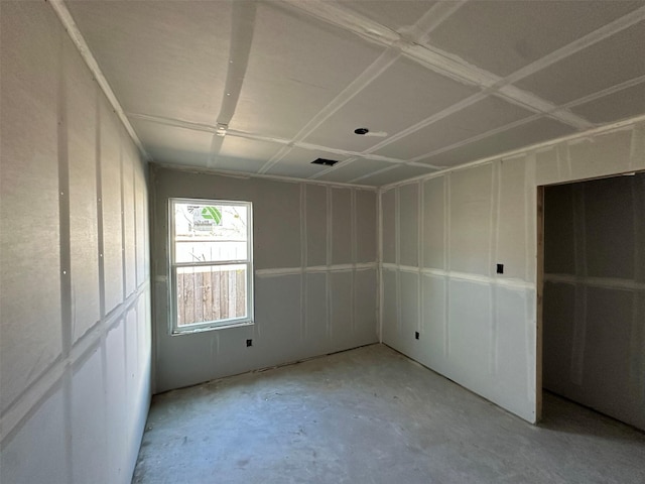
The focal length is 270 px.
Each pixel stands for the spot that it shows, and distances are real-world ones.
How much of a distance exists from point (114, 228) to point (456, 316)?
342 cm

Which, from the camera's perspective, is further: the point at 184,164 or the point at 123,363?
the point at 184,164

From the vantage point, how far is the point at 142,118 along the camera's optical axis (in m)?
1.81

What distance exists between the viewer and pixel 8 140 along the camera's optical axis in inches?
26.3

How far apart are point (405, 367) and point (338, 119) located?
3.27 m

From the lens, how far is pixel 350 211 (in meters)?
4.19

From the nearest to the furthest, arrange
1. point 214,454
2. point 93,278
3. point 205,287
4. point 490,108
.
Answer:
point 93,278
point 490,108
point 214,454
point 205,287

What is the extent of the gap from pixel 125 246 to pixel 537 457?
3.43 m

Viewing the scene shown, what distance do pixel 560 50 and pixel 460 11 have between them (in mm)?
564

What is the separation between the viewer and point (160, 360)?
3.04 metres

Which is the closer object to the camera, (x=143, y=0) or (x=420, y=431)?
(x=143, y=0)

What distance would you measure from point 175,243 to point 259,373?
194 cm

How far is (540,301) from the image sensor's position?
2463 millimetres

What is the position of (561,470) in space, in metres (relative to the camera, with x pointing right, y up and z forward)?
(1.77, -1.69, 1.96)

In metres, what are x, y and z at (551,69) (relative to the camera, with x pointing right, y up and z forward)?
(1.08, 0.81, 1.25)

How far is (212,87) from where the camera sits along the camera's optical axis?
1.41 m

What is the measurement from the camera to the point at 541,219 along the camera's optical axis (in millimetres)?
2451

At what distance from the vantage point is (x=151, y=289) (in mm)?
2945

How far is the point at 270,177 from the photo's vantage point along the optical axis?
3.58 m

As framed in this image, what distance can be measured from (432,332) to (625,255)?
2.02 metres

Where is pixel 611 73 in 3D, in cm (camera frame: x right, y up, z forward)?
(140, 82, 129)

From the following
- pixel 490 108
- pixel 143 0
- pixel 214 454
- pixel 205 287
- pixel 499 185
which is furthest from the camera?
pixel 205 287

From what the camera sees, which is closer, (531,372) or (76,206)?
(76,206)
